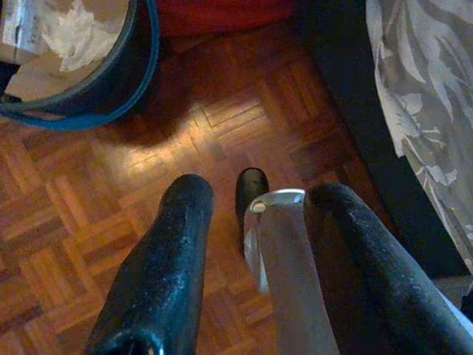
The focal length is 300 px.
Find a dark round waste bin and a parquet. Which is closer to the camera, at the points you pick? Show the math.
Dark round waste bin: pixel (106, 95), depth ≈ 42.4 cm
Parquet: pixel (240, 100), depth ≈ 63.8 cm
Compare the depths: 42.4 < 63.8
Answer: dark round waste bin
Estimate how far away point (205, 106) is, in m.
0.637
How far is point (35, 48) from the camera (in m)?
0.476
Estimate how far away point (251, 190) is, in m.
0.606
